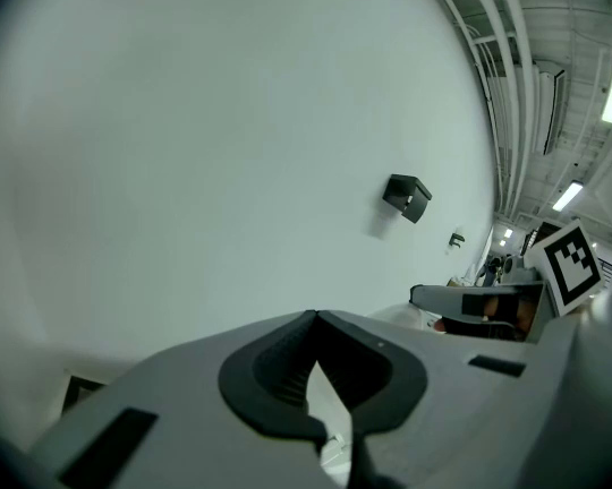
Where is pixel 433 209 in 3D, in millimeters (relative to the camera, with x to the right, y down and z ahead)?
(716, -184, 805)

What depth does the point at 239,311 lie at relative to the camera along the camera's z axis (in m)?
0.475

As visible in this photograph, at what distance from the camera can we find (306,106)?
1.079ft

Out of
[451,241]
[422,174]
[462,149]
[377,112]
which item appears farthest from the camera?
[451,241]

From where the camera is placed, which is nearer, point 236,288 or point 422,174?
point 236,288

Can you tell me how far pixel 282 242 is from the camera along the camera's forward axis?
0.451 m

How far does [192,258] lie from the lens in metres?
0.358

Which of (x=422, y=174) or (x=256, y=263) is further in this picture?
(x=422, y=174)

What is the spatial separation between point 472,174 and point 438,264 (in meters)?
0.849

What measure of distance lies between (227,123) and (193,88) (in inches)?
4.03

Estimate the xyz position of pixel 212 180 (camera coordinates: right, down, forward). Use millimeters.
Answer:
(-194, -129, 316)

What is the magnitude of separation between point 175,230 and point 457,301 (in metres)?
0.464

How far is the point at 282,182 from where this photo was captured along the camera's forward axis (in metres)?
0.385

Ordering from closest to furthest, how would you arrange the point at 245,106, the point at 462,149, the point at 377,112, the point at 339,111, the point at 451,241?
the point at 245,106 < the point at 339,111 < the point at 377,112 < the point at 462,149 < the point at 451,241

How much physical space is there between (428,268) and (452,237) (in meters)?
0.402

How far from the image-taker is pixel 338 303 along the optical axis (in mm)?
683

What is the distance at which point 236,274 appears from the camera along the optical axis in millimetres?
426

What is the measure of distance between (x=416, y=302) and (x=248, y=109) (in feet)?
1.420

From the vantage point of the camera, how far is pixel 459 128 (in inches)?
27.00

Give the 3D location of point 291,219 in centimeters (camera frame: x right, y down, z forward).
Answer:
(-3.7, -6.6, 43.6)

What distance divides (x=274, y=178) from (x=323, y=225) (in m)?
0.197

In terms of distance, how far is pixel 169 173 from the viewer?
10.66 inches

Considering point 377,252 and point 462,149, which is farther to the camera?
point 462,149
